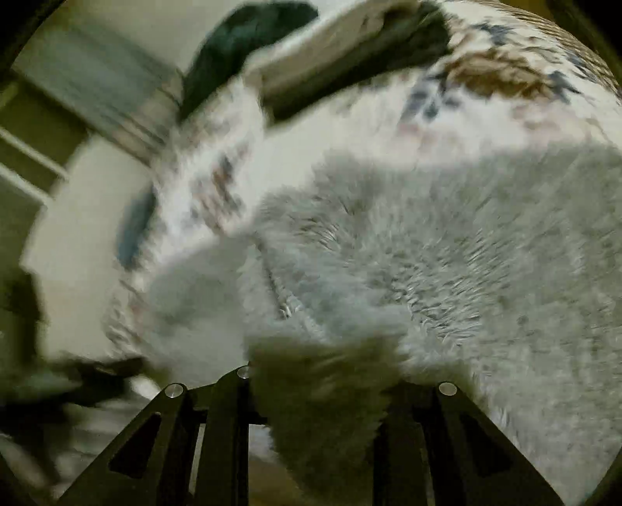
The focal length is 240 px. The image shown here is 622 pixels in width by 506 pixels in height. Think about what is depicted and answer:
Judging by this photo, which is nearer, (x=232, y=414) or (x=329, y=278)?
(x=232, y=414)

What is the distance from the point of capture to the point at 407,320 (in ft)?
0.488

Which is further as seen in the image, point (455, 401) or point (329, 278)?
point (329, 278)

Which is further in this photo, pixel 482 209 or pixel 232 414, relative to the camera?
pixel 482 209

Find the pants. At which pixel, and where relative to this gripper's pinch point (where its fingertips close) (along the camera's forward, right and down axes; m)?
(466, 253), offset (0.011, 0.107, -0.043)

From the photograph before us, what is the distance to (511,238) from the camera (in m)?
0.122

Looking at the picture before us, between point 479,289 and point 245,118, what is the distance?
0.524 meters

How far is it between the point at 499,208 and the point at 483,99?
14.2cm

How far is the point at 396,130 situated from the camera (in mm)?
207

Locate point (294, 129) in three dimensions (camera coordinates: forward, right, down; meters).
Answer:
(0.307, -0.025, -0.194)

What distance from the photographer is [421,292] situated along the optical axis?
15.1cm

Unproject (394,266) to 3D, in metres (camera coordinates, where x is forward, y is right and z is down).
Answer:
(0.166, 0.061, 0.003)

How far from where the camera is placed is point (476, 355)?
0.387 ft

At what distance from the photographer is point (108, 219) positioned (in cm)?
96.1

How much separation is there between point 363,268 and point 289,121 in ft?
0.907

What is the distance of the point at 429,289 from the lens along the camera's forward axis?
14.8 centimetres

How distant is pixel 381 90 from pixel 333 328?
0.290 m

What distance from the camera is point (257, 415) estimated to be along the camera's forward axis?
7.3 cm
